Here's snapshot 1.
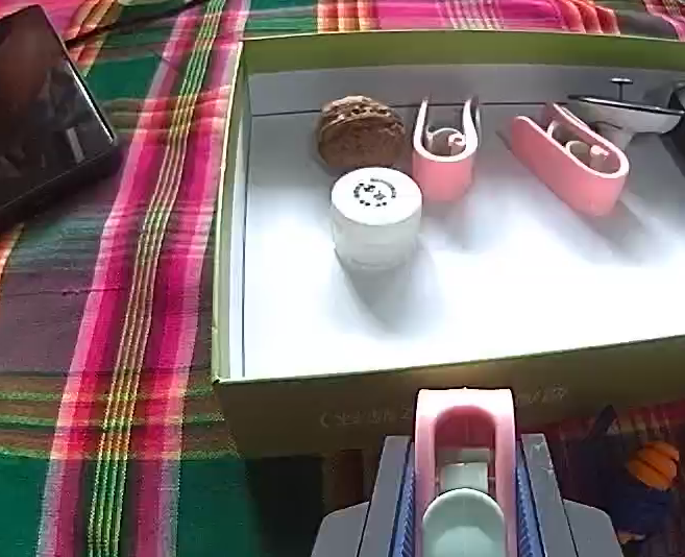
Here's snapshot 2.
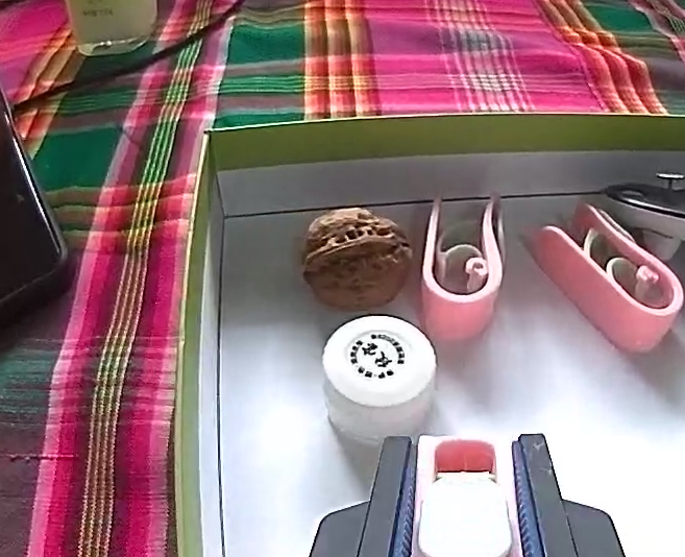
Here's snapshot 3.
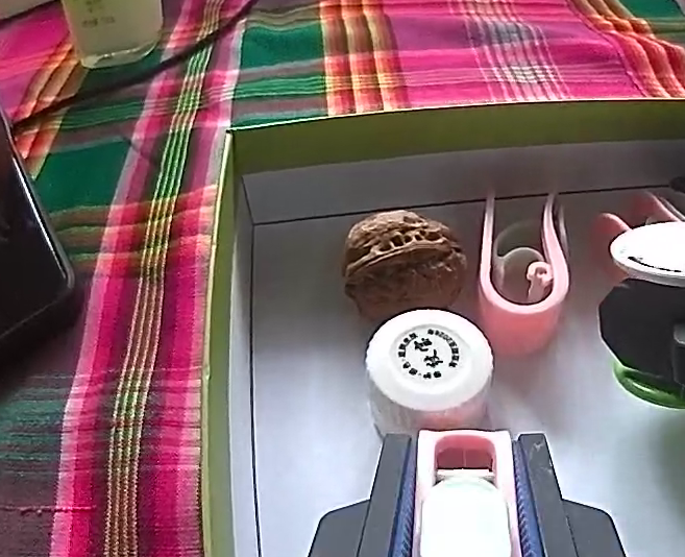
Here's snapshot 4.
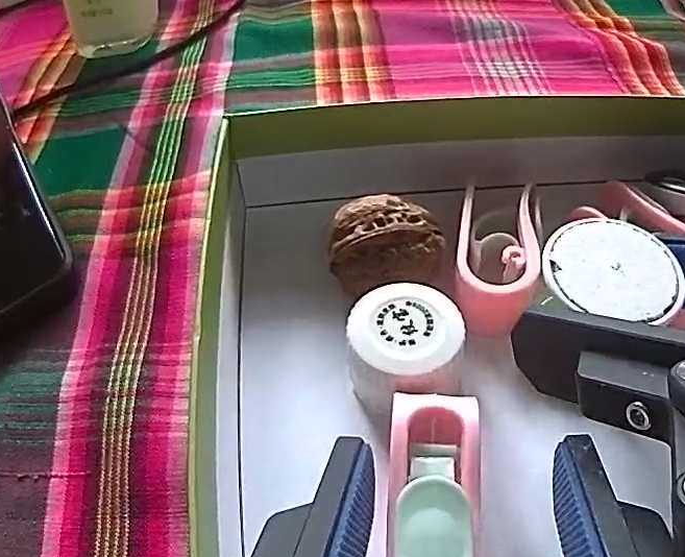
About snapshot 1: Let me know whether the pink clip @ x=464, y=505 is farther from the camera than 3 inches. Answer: Yes
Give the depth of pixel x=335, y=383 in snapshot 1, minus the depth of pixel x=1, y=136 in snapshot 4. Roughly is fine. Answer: -3 inches
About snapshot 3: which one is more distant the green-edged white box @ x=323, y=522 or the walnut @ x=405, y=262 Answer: The walnut
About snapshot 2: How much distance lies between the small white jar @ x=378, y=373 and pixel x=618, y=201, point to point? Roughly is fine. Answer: About 4 inches
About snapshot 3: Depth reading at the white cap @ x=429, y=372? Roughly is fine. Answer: About 5 inches
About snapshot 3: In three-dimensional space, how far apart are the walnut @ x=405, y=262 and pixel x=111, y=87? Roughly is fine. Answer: About 7 inches
